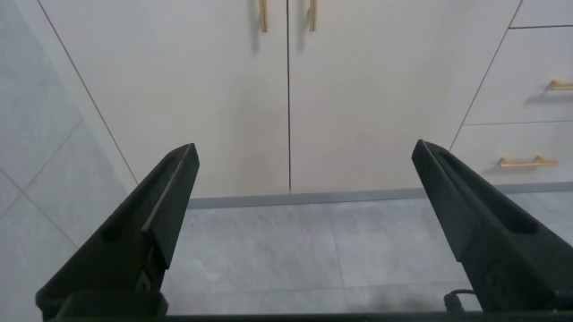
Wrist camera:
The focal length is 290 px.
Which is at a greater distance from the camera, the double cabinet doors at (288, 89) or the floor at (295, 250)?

The floor

